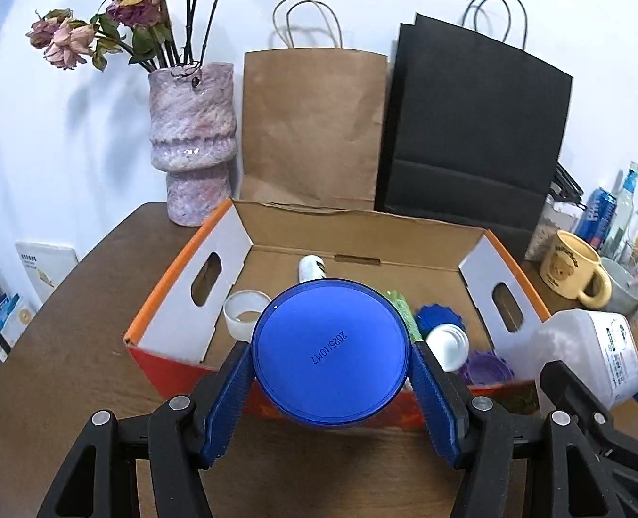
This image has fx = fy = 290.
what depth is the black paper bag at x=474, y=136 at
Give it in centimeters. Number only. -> 30.8
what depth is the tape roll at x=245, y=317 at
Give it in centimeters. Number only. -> 24.8
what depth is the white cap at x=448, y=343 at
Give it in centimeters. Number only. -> 22.5
